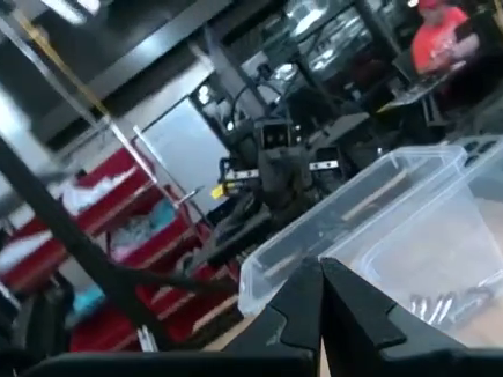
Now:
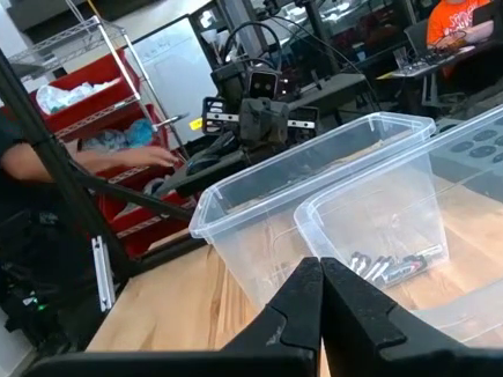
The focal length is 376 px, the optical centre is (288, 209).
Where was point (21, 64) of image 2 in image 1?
[45, 174]
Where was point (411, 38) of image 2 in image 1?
[400, 68]
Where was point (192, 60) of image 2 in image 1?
[198, 135]
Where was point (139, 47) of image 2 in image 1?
[148, 135]
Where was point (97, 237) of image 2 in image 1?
[142, 327]
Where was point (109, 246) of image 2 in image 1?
[155, 334]
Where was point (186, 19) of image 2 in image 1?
[187, 99]
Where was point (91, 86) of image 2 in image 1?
[111, 180]
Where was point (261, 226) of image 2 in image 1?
hidden
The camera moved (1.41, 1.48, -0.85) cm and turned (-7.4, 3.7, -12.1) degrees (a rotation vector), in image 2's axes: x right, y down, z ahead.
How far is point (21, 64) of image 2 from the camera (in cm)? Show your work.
Same point in image 1: (45, 174)
Lens distortion: small
Corrected for the turn = (45, 174) rotated by (7.4, -3.7, 12.1) degrees = (20, 64)
Disparity in x = 20 − 21 = -1 px, too small to triangulate
Depth ≈ 292.8 cm
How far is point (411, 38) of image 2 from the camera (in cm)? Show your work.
Same point in image 1: (400, 68)
Lens distortion: small
Corrected for the turn = (400, 68) rotated by (7.4, -3.7, 12.1) degrees = (412, 39)
Disparity in x = 412 − 411 = 1 px, too small to triangulate
Depth ≈ 284.5 cm
